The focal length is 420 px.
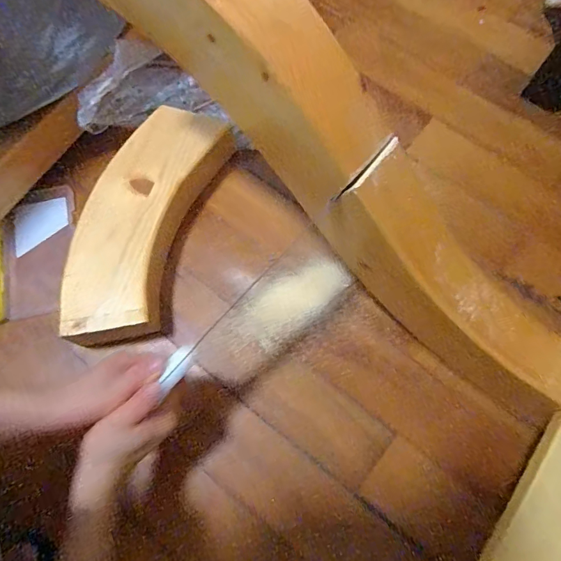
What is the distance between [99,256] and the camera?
529mm

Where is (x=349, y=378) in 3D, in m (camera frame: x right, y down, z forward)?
(0.093, 0.131, 0.560)

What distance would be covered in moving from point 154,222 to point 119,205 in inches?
2.14

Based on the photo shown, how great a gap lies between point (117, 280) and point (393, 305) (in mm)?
366

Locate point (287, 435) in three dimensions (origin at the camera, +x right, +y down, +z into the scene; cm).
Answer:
(0.8, 19.5, 52.7)

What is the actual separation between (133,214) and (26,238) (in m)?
0.180

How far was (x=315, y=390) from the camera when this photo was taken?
21.54 inches

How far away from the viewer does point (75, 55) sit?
52.1 cm

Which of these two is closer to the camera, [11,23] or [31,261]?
[11,23]

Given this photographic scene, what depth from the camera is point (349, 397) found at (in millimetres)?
548

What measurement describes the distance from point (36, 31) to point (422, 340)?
2.002 ft

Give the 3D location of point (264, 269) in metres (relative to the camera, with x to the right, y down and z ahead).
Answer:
(-0.022, -0.016, 0.601)

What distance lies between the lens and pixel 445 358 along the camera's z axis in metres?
0.557

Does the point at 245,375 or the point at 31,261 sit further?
the point at 31,261

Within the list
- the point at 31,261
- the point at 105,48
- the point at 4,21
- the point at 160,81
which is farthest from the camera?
the point at 31,261

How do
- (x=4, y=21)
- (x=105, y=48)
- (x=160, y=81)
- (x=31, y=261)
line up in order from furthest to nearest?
(x=31, y=261)
(x=160, y=81)
(x=105, y=48)
(x=4, y=21)

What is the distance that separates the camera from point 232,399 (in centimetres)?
54.0

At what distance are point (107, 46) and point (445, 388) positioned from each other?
62.3 cm

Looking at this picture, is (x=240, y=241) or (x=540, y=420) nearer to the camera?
(x=540, y=420)

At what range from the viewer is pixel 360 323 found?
58.6cm

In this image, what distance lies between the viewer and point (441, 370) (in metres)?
0.555

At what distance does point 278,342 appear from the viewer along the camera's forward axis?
56.3cm

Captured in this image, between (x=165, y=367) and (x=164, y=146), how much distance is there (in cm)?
32.9
